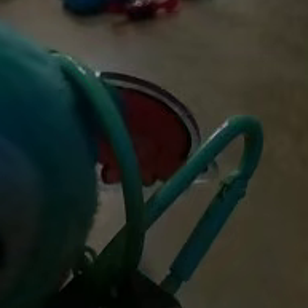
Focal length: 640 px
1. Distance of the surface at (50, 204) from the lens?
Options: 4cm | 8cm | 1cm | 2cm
8cm
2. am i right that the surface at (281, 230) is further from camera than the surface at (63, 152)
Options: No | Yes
Yes
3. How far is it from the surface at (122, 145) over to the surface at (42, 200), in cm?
2cm
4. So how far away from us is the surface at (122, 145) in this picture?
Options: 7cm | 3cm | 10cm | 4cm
10cm
